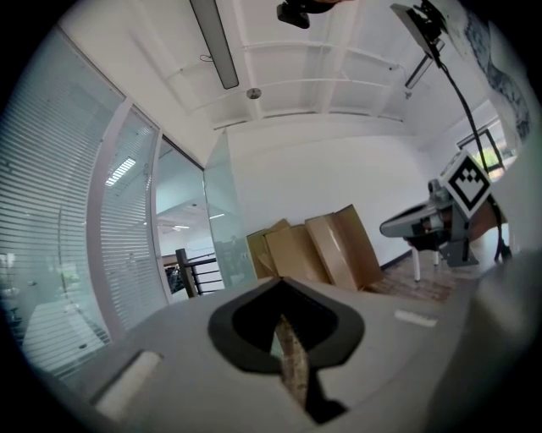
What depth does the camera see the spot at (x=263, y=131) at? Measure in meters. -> About 2.068 m
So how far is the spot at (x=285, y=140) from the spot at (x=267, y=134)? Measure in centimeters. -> About 36.9 cm
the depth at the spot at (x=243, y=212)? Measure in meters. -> About 1.729 m
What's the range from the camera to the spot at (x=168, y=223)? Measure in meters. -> About 4.097 m
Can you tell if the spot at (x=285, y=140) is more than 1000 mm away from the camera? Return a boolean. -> True
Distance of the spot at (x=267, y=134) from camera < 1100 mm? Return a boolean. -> False
